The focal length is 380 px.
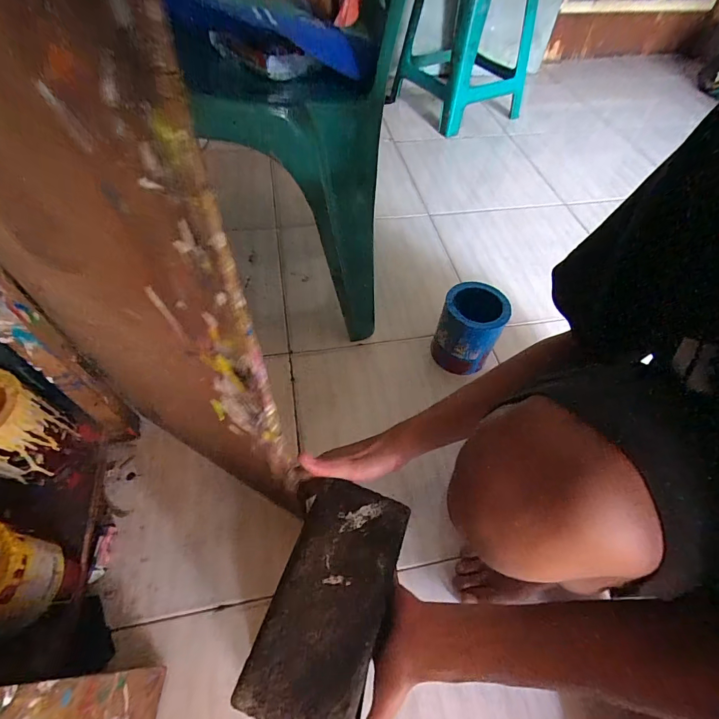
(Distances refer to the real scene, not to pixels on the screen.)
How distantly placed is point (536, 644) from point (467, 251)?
817mm

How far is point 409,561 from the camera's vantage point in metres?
0.543

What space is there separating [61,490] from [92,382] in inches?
6.14

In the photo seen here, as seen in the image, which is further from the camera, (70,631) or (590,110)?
(590,110)

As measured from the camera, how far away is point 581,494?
175 millimetres

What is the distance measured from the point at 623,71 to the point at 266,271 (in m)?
1.648

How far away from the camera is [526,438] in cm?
20.2

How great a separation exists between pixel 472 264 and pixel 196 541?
0.804m

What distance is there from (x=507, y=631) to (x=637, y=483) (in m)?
0.245

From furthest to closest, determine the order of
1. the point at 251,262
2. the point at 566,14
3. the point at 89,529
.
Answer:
1. the point at 566,14
2. the point at 251,262
3. the point at 89,529

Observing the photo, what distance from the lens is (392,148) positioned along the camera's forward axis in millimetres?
1203

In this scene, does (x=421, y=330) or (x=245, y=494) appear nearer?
(x=245, y=494)

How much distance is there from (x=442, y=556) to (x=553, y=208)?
90.9 cm

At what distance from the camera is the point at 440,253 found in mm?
943

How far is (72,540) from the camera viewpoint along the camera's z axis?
0.501m

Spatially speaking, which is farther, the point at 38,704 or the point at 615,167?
the point at 615,167

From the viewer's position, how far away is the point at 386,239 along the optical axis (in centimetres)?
92.4

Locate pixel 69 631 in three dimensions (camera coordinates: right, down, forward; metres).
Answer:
(-0.346, 0.325, 0.458)

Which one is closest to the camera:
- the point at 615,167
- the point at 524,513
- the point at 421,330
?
the point at 524,513

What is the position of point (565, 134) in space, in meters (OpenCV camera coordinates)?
(0.876, -0.957, 1.628)

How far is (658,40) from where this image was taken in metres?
1.467

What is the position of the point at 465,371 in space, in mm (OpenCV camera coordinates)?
(196, 21, 710)

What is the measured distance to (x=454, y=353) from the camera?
27.22 inches
